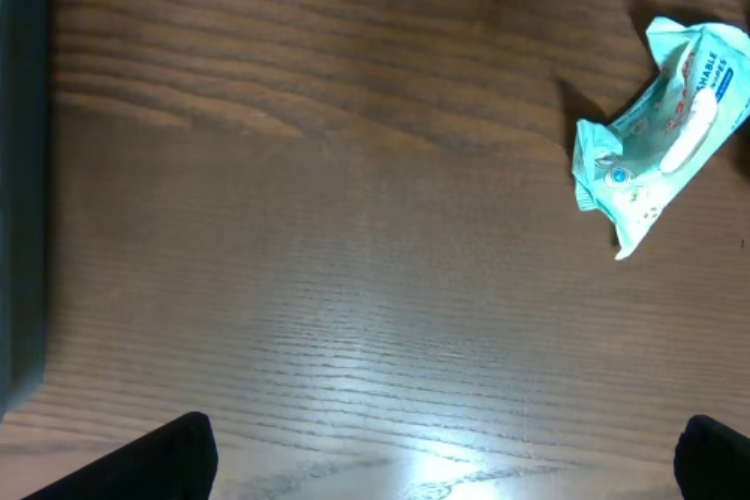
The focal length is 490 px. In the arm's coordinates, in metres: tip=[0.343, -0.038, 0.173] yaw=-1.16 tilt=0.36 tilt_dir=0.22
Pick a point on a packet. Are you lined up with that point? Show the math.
Packet: pixel (639, 157)
Going straight down, the gripper lands at: (418, 296)
Gap right in the picture ≈ 0.108 m
Gap up in the picture ≈ 0.075 m
Picture right, in the arm's axes = (cos(yaw), sin(yaw)) = (cos(-1.16), sin(-1.16)) = (0.399, -0.917)
Picture up, in the arm's axes = (-sin(yaw), cos(yaw)) = (0.917, 0.399)
Move = gap right × picture right + gap up × picture up = 0.108 × (0.399, -0.917) + 0.075 × (0.917, 0.399) = (0.112, -0.069) m
New position = tip + move = (0.343, -0.038) + (0.112, -0.069) = (0.455, -0.107) m
Distance to move = √(0.112² + (-0.069)²) = 0.132 m
Lined up (within 0.02 m)? 0.132 ≥ 0.02, so no
